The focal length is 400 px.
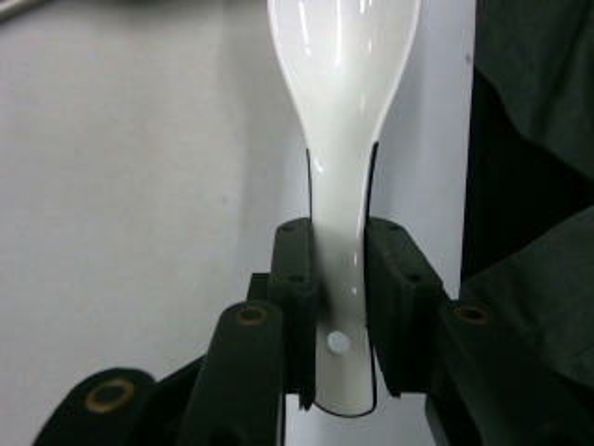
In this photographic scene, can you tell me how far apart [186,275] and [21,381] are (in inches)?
2.66

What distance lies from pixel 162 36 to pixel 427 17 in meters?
0.102

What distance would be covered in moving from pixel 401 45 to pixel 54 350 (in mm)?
147

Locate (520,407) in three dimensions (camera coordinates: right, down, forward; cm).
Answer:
(2.7, 2.2, 4.8)

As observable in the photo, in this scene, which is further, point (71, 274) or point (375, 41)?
point (71, 274)

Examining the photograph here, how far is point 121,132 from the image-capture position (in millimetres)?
148

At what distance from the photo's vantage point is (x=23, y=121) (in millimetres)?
148

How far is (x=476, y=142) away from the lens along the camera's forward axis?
0.661 feet

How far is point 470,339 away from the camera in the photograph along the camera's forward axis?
61 mm

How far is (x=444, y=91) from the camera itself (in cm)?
15.2

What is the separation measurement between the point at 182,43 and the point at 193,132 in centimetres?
3.4

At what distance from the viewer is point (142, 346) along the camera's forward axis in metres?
0.143

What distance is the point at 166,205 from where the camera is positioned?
0.481ft

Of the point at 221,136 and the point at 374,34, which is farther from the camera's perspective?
the point at 221,136

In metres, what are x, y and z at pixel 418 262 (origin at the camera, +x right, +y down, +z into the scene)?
(0.024, 0.008, 0.078)

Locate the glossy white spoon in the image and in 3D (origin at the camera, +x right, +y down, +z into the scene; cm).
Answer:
(342,112), at (1.0, -2.5, 9.2)

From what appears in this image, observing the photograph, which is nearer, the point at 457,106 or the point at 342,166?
the point at 342,166

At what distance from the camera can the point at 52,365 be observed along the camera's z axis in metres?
0.142
